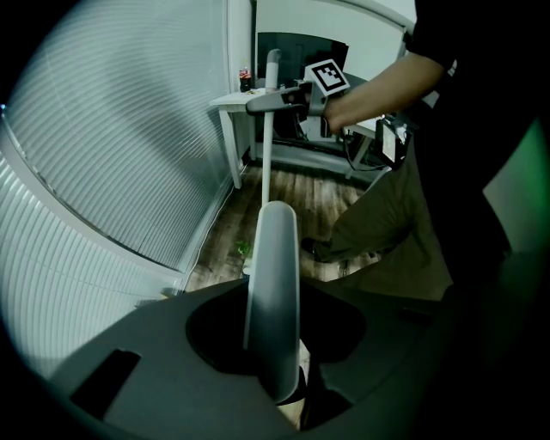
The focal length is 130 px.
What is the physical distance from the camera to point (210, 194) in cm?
93.9

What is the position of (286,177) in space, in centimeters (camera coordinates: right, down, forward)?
(14.2, -40.5, 127.9)

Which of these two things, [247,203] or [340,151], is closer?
[247,203]

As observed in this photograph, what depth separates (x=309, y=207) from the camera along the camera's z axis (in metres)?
1.097

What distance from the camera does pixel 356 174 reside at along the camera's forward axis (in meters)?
1.384

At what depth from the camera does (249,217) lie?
3.304ft

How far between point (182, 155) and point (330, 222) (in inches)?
44.33

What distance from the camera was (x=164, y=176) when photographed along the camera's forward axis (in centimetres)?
48.7

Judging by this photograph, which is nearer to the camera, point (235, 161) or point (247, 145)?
point (235, 161)

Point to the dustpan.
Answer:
(273, 292)

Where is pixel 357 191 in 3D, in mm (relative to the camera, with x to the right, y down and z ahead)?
(938, -286, 1261)

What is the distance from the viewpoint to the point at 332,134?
0.230 metres

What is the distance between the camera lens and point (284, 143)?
1526mm

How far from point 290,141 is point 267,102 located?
62.36 inches

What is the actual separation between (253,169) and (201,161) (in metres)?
0.647

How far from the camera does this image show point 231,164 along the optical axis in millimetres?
951

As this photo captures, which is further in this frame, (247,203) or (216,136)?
(247,203)

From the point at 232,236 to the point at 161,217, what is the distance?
1.614 ft
